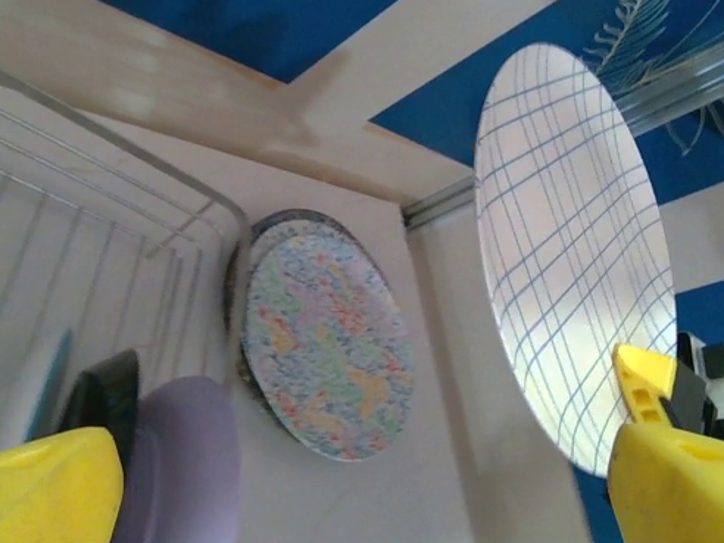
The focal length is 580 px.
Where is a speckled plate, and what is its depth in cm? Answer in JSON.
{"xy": [325, 340], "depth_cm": 63.6}
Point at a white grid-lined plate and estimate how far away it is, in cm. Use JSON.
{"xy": [574, 247], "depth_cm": 34.1}
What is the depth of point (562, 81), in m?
0.356
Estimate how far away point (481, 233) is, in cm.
26.8
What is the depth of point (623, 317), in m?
0.372
